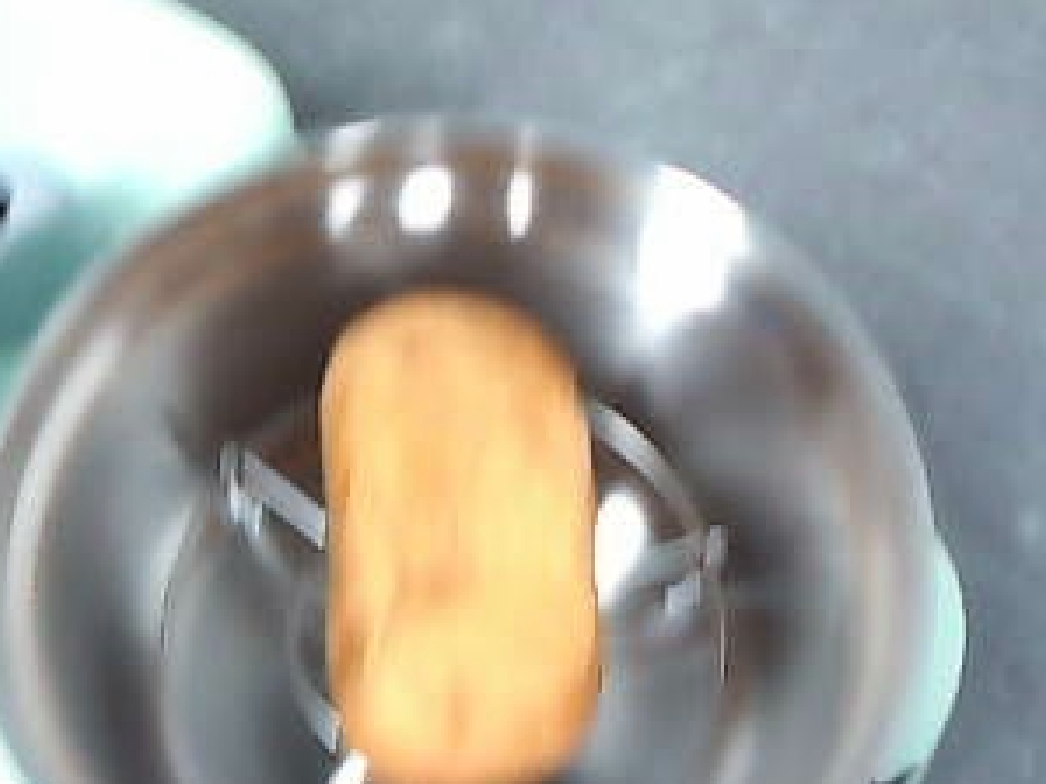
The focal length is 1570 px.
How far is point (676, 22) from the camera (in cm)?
47.6
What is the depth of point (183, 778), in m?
0.271
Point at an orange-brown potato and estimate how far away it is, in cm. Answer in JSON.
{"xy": [456, 453], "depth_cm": 26.3}
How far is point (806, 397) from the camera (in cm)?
26.3
